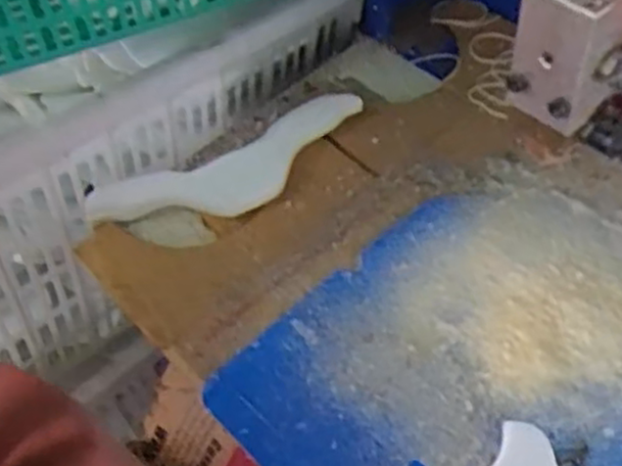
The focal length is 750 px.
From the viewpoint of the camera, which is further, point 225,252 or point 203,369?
point 225,252

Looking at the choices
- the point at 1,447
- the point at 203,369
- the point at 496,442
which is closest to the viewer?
the point at 1,447

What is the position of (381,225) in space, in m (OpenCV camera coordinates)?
(0.059, -0.006, 0.630)

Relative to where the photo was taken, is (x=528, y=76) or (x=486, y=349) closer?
(x=528, y=76)

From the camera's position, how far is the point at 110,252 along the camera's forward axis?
0.63 metres

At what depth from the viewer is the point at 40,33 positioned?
0.59 metres

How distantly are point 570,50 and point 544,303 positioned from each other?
0.30 m

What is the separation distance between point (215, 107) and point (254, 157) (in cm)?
14.7

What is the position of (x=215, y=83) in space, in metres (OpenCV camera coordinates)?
(-0.089, -0.139, 0.694)

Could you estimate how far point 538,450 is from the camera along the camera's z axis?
1.587 feet

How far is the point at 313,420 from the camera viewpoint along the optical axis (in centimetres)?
52.4

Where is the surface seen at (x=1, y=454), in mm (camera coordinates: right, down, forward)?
(-156, 112, 373)

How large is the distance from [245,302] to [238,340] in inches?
1.28

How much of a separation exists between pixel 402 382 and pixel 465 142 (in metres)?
0.25

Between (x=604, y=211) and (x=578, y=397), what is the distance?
0.578 feet

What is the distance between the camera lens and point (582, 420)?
0.51m

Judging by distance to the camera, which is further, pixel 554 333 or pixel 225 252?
pixel 225 252

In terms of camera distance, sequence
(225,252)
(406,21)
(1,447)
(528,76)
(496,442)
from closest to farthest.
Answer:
(528,76) < (1,447) < (496,442) < (225,252) < (406,21)

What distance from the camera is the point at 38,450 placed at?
377mm

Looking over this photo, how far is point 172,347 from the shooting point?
22.44 inches

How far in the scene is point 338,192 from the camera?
649 millimetres

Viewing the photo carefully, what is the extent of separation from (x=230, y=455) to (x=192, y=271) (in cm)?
15.0

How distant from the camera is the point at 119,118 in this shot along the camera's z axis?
630 millimetres
